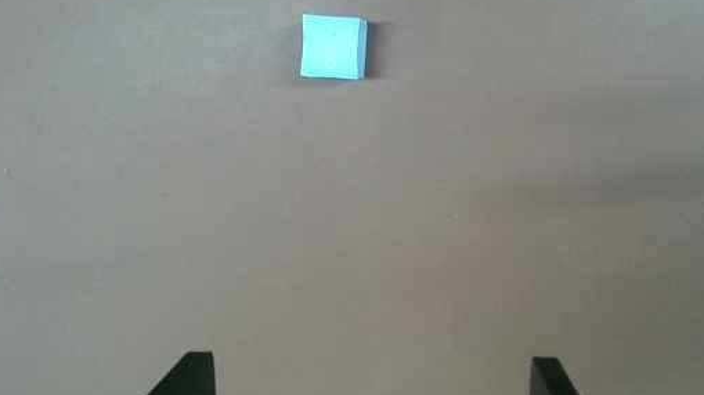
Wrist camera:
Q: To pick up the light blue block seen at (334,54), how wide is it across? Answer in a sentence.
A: A grasp on the light blue block seen at (334,54) requires a jaw opening of about 2.5 in.
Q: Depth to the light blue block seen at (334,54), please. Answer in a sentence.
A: The camera sees the light blue block seen at (334,54) at a depth of 21.3 in.
